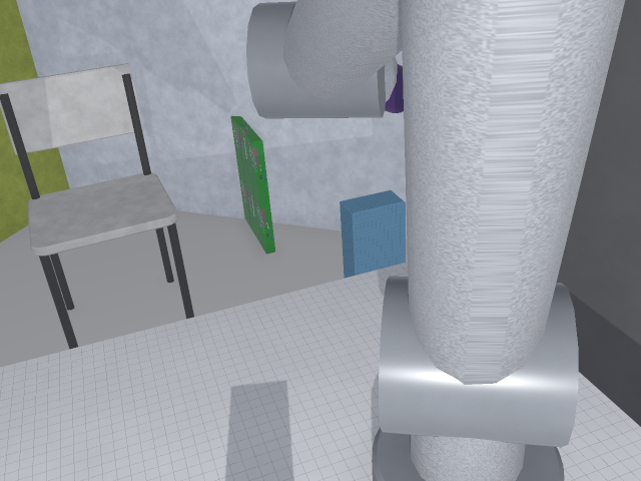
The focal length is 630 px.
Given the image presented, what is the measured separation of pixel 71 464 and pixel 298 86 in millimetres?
380

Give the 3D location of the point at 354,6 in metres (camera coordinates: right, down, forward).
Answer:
(0.017, -0.122, 0.329)

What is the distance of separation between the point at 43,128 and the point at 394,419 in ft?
6.52

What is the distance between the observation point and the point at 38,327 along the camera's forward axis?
2290 mm

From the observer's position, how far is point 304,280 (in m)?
2.45

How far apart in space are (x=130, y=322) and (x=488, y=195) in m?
2.17

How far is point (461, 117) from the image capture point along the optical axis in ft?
0.80

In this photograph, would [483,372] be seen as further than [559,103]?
Yes

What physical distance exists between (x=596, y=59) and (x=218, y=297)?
2224 millimetres

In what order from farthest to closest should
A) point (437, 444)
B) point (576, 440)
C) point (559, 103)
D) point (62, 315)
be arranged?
point (62, 315) > point (576, 440) > point (437, 444) > point (559, 103)

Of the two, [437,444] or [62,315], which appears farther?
[62,315]

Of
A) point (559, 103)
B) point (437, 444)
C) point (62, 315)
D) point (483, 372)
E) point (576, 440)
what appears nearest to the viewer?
point (559, 103)

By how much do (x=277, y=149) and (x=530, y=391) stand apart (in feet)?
7.82

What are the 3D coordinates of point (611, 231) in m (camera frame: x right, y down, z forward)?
(0.359, -0.010, 0.780)

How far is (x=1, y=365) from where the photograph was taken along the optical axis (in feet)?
6.93

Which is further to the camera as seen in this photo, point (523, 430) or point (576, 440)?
point (576, 440)

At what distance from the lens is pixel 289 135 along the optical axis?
263.6 cm

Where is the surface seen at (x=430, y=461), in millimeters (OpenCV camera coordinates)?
(77, 154, 442)

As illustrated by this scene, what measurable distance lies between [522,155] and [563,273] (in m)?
0.69

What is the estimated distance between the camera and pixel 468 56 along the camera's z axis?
0.22m

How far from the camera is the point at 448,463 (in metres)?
0.43

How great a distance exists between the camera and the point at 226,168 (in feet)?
9.30

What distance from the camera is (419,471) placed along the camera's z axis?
0.46 metres
